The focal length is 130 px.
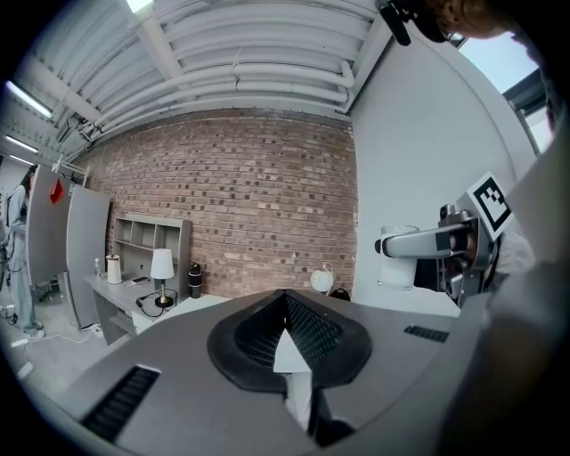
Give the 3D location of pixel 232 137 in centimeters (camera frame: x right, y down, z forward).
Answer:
(-47.5, -81.7, 105.2)

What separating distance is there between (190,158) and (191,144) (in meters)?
0.155

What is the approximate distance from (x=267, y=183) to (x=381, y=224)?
90.2 cm

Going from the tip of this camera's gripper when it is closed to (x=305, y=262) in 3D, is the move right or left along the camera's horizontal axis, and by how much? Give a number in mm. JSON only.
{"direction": "right", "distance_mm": 154}

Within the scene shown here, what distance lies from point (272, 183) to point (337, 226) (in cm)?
63.4

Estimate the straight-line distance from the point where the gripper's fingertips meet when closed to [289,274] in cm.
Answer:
94.8

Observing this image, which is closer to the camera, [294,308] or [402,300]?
[294,308]

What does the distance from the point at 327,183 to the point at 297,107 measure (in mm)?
898

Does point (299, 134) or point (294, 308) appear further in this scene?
point (299, 134)

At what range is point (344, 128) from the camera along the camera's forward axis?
1.147 metres

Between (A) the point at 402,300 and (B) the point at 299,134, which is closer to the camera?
(A) the point at 402,300

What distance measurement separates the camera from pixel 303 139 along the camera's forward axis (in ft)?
3.598

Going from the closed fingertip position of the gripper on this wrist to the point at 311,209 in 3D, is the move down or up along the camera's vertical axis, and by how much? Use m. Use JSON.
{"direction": "up", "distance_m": 0.191}

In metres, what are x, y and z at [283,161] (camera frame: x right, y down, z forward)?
(-0.004, -0.551, 1.065)

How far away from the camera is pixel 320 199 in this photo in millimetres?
1063

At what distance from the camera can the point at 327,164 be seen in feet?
3.584

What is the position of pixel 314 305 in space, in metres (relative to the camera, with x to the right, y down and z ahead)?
(0.019, 0.048, 0.074)

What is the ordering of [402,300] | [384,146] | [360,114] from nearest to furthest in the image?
[402,300], [384,146], [360,114]

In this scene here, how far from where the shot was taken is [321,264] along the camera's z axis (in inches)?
40.37

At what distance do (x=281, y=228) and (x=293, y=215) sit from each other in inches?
5.22

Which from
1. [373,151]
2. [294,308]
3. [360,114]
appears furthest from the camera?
[360,114]

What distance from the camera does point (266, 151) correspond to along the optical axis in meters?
1.062

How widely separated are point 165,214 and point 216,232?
0.547 meters

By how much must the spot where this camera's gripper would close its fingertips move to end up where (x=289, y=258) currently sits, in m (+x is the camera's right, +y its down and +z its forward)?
(0.036, 0.190, 0.902)

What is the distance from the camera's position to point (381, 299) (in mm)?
709

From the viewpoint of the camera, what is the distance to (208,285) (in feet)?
3.120

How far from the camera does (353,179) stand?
110.1cm
